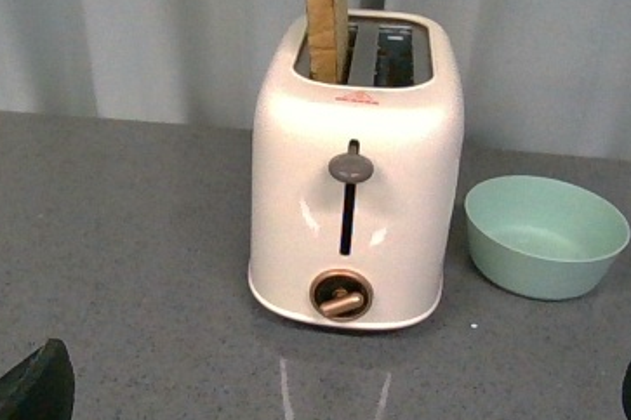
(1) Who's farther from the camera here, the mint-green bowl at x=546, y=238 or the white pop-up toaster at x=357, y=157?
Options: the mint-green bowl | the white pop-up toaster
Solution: the mint-green bowl
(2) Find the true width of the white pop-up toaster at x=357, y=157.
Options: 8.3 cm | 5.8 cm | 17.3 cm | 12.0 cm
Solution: 12.0 cm
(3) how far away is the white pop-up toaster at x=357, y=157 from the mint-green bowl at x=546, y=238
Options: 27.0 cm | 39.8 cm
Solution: 27.0 cm
